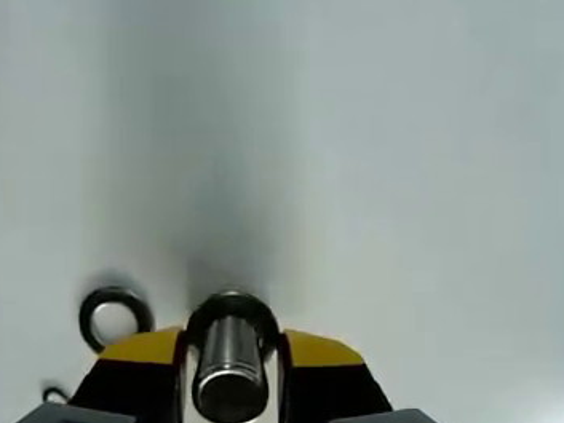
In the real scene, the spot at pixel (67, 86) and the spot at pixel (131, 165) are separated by 0.056 meters, point to point.
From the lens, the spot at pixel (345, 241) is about 0.147 meters away.
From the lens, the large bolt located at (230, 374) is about 0.073 meters away.
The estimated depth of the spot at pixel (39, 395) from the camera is 0.120 meters.
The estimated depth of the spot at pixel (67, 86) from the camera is 0.133 meters.
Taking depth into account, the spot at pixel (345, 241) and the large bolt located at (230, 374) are 0.087 meters apart.
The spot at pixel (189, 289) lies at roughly 0.136 meters from the camera.
